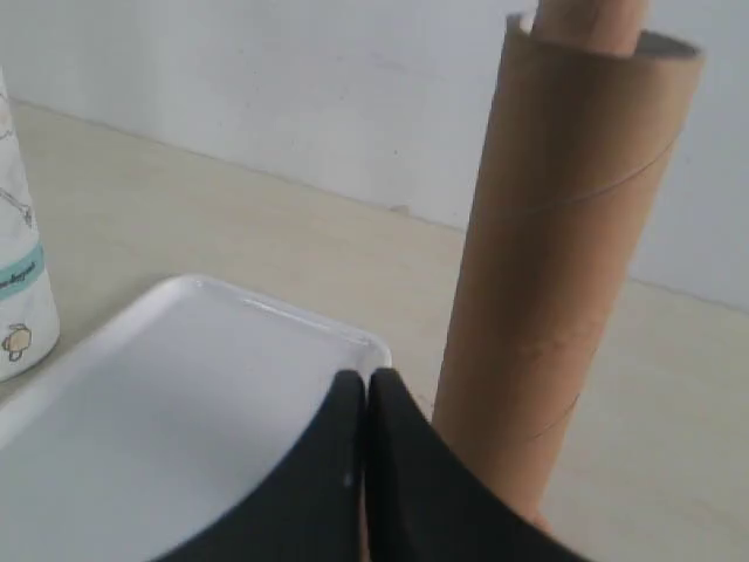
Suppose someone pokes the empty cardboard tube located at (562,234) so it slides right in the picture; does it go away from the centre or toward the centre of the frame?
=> away from the centre
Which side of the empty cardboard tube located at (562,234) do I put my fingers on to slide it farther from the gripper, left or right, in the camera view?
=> left
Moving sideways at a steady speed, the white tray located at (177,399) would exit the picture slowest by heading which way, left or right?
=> right
